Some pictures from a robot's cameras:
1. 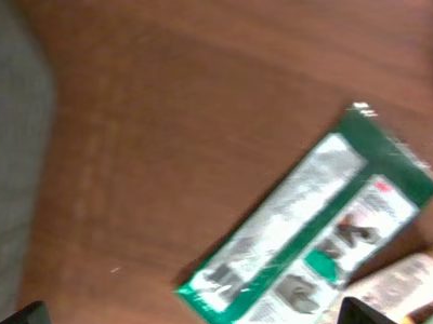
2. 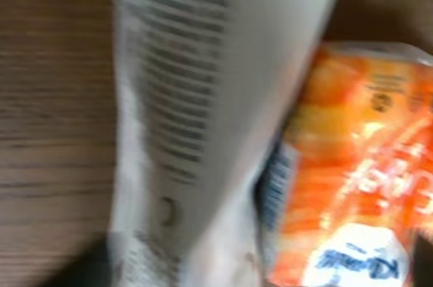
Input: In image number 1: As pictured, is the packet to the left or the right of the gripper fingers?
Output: Right
